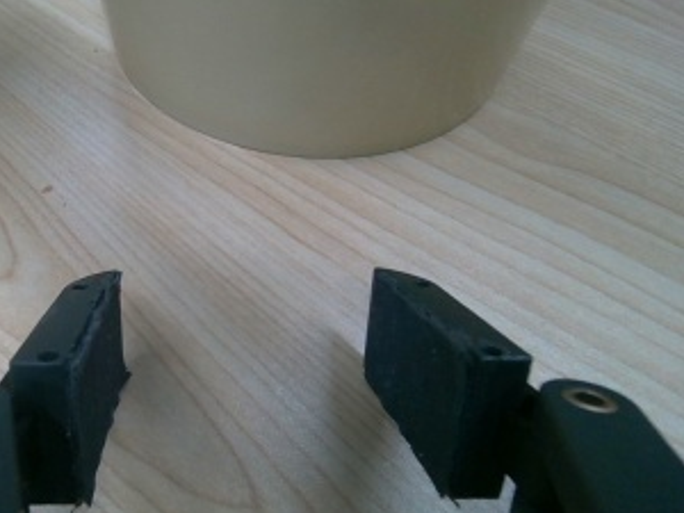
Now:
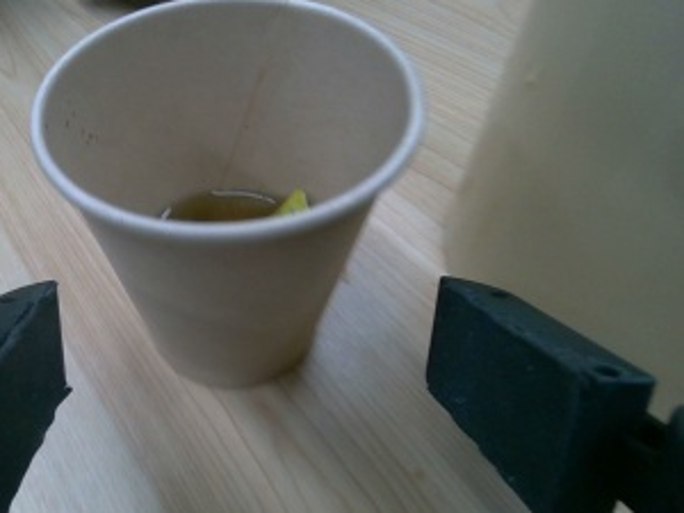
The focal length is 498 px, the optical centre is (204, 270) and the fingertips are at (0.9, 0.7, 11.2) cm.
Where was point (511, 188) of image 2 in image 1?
out of view
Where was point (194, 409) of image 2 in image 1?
out of view
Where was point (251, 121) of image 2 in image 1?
out of view
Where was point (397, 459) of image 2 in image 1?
[29, 181]
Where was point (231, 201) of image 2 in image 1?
out of view
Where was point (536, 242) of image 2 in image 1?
out of view
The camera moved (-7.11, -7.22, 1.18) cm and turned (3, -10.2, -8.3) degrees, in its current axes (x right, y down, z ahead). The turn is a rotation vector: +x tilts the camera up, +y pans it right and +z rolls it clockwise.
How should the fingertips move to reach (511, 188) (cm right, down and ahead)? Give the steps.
Same point in image 1: out of view, so can't triangulate
Depth ≈ 12.4 cm
Right of the camera = (x − centre x) × depth / focal length = (511 − 204) × 12.4 / 498 = 7.6 cm
Down from the camera = (y − centre y) × depth / focal length = (188 − 270) × 12.4 / 498 = -2.0 cm
Offset = (right, down, depth) − fingertips = (7.6, -2.0, 12.4) − (0.9, 0.7, 11.2) = (6.7, -2.7, 1.2) cm
Between the fingers? no
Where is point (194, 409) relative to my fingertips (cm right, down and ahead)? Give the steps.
Same point in image 1: out of view, so can't triangulate
Depth ≈ 14.3 cm
Right of the camera = (x − centre x) × depth / focal length = (194 − 204) × 14.3 / 498 = -0.3 cm
Down from the camera = (y − centre y) × depth / focal length = (409 − 270) × 14.3 / 498 = 4.0 cm
Offset = (right, down, depth) − fingertips = (-0.3, 4.0, 14.3) − (0.9, 0.7, 11.2) = (-1.2, 3.3, 3.1) cm
Between the fingers? no
